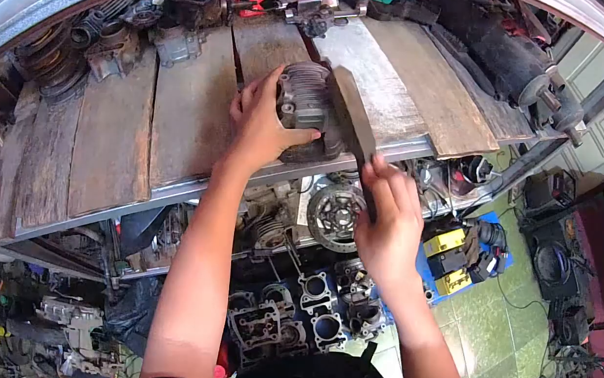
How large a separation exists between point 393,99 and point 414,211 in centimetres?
30.4

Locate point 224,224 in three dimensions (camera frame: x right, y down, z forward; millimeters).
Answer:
(-97, 44, 370)

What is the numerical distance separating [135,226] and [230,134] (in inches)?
19.81

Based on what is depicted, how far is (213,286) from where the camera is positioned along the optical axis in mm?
336

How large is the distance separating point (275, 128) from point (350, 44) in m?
0.351

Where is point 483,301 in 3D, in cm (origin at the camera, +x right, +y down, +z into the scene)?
(108.4, 64.4, 146.5)

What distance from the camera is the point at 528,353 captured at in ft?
4.258

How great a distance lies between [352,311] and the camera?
2.911 feet

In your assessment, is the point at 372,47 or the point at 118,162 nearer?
the point at 118,162

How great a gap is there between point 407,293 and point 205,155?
1.199ft

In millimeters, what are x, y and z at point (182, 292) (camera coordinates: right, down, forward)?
(-136, 117, 310)

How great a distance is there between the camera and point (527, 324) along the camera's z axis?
1389 mm

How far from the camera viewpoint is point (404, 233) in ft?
1.047

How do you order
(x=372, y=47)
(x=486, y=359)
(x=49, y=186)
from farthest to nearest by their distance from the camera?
(x=486, y=359) > (x=372, y=47) > (x=49, y=186)

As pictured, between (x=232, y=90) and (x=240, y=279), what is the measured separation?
1.275m

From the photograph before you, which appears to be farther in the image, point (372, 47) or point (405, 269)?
point (372, 47)

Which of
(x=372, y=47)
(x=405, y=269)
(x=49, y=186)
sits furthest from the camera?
(x=372, y=47)

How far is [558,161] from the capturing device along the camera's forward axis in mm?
1470

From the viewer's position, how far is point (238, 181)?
15.63 inches

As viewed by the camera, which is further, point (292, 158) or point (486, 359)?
point (486, 359)

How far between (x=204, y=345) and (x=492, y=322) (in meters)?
1.770

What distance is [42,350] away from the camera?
1.044 meters

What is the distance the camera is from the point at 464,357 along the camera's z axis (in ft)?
4.362
